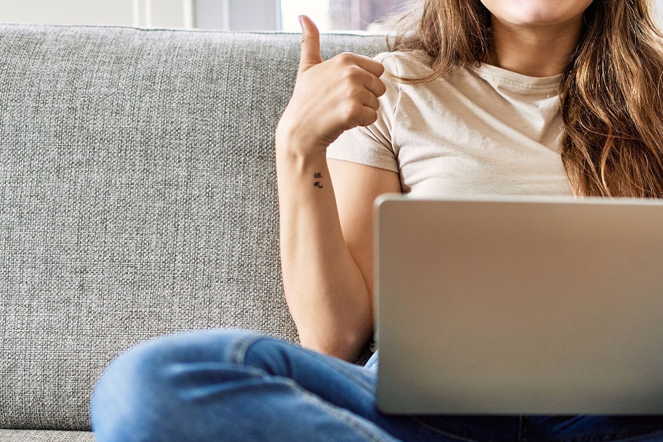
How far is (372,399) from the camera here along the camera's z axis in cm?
99

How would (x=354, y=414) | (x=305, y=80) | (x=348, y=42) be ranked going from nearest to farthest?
(x=354, y=414) → (x=305, y=80) → (x=348, y=42)

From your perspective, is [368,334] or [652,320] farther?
[368,334]

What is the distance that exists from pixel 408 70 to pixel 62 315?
1.66ft

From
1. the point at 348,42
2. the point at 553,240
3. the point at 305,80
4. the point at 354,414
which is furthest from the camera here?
the point at 348,42

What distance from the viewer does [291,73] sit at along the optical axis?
1.38 m

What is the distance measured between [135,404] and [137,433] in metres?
0.02

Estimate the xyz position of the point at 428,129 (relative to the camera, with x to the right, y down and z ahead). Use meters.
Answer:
(0.12, -0.11, 1.31)

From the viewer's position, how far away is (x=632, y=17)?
1.38m

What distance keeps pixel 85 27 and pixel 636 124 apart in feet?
2.37

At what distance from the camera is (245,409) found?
0.88 metres

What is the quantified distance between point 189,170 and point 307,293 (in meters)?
0.24

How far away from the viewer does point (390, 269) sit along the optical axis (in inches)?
32.5

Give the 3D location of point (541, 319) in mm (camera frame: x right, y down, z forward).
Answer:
(160, 76, 834)

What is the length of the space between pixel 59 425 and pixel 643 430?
0.69 m

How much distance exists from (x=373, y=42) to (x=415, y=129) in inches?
7.4

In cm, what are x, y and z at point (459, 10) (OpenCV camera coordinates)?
(17, -28, 142)

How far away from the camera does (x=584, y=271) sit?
807 millimetres

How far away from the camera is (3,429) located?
52.7 inches

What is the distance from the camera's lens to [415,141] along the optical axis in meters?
1.30

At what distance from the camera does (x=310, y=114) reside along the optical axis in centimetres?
115

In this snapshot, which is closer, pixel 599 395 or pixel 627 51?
pixel 599 395

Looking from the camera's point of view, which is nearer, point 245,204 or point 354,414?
point 354,414
